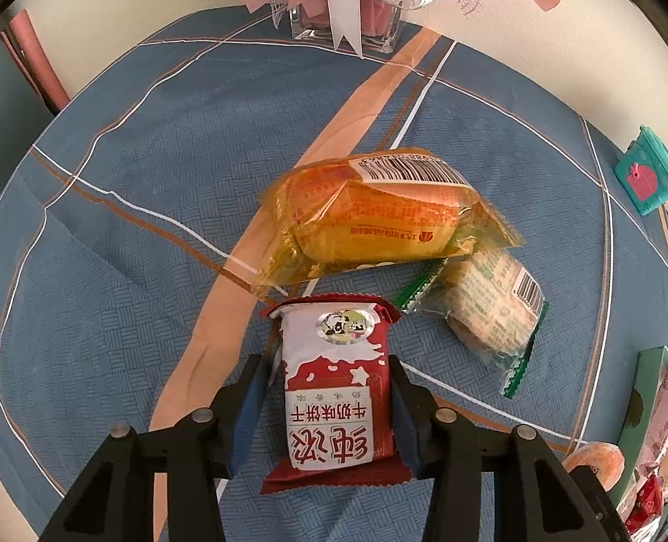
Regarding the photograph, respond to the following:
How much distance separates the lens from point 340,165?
103 millimetres

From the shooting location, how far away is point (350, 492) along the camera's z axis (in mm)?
99

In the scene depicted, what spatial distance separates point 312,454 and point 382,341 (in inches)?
1.99

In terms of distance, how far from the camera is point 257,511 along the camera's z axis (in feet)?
0.305

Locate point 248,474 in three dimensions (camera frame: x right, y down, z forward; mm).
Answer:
(-38, 92, 100)

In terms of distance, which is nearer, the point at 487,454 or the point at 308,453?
the point at 487,454

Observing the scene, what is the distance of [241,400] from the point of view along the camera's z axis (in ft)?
0.272

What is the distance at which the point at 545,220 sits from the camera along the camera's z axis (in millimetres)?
154

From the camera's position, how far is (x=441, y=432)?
2.73 inches

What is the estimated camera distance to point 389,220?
10.4 cm

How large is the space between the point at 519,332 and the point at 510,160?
0.133m

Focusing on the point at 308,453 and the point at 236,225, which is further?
the point at 236,225

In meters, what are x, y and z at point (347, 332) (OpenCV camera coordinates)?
(0.005, 0.023, 0.105)

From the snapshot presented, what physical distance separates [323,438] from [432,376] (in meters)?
0.060

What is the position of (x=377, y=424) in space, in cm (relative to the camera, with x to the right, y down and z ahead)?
(1.7, 5.6, 9.2)

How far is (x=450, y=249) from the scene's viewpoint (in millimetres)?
116

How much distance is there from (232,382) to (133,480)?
0.230 ft

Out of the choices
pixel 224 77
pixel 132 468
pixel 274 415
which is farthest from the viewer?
pixel 224 77

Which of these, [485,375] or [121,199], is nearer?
[485,375]

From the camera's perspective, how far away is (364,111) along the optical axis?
0.176 meters

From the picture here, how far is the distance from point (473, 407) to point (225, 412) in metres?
0.112

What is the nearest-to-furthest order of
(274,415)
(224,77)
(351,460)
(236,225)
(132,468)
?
(132,468)
(351,460)
(274,415)
(236,225)
(224,77)

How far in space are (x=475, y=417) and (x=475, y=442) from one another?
64 millimetres
